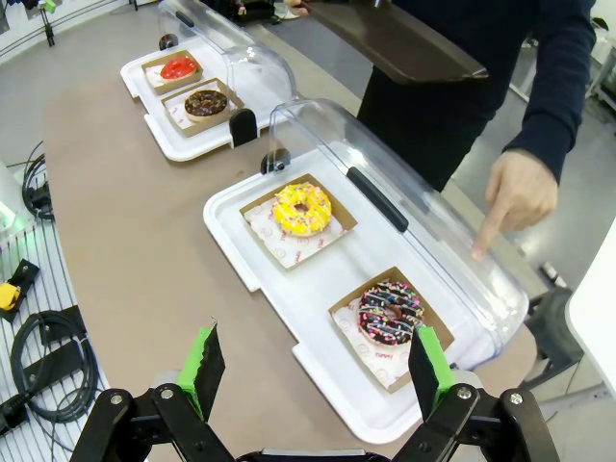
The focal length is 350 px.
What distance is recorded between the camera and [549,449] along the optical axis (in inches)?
2.55

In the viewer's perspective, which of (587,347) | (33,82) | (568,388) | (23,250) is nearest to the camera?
(587,347)

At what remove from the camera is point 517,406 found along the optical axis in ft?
0.281

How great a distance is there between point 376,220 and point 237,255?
0.795 ft

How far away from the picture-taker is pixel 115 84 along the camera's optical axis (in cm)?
76.2

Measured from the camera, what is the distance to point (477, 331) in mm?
498

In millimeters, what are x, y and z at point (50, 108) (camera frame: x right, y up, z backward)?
(-694, 350, -710)

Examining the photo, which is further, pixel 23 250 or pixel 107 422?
pixel 23 250

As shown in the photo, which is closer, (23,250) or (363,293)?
(363,293)

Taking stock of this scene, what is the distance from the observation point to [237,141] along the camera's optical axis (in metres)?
0.652

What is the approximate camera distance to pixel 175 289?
50.1cm

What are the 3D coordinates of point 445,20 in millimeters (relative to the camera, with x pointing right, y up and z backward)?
(249, 395, -513)

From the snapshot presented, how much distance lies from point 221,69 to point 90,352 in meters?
0.716

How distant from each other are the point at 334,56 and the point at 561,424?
2.888 meters

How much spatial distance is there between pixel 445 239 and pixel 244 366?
1.011ft

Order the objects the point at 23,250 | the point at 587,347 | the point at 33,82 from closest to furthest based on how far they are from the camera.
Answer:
1. the point at 587,347
2. the point at 23,250
3. the point at 33,82

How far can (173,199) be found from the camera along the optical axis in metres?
0.586

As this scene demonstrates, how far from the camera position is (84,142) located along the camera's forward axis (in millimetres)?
648

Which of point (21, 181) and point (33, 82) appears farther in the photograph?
point (33, 82)

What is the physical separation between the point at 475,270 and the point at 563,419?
161.6 cm

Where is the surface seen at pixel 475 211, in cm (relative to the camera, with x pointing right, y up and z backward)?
(92.2, 14.9, -176.8)

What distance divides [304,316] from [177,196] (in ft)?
1.014

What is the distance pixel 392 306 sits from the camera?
482 millimetres
